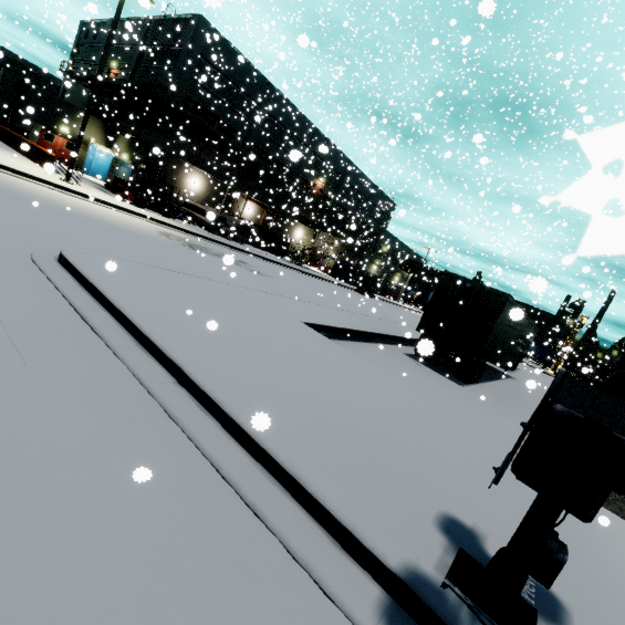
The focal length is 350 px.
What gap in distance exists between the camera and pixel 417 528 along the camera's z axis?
3296mm

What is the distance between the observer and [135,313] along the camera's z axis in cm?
542

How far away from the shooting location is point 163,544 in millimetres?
2440

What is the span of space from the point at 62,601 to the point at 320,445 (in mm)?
2544

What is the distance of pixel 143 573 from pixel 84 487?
81cm

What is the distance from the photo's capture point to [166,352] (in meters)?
4.66

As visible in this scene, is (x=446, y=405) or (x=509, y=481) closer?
(x=509, y=481)

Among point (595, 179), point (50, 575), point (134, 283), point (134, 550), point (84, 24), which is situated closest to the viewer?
point (595, 179)

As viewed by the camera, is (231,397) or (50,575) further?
(231,397)

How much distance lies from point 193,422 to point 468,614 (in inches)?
114

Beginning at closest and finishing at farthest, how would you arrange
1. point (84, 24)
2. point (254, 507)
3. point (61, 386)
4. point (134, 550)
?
1. point (134, 550)
2. point (254, 507)
3. point (61, 386)
4. point (84, 24)

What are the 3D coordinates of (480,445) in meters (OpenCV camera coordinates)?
(3.10, 2.44, 6.38)

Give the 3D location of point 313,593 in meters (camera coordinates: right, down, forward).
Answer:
(0.01, 2.04, 2.55)

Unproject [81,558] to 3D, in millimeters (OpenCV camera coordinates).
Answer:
(-1384, 1477, 2160)

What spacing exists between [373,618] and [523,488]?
4065mm

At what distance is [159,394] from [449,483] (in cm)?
371

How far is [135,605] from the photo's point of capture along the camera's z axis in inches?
80.3

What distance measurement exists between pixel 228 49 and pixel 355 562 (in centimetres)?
3763

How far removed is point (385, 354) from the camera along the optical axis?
13466 mm

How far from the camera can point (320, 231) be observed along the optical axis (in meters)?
49.1

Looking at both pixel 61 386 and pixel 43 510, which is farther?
pixel 61 386

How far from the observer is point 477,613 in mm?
2574

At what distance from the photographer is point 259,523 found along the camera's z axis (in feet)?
9.68
